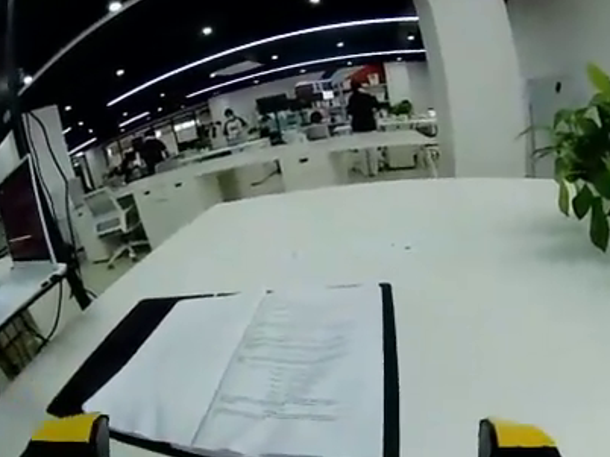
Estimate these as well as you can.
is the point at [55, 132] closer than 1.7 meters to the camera No.
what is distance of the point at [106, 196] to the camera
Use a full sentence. The depth of the point at [106, 196] is 2.93 meters.
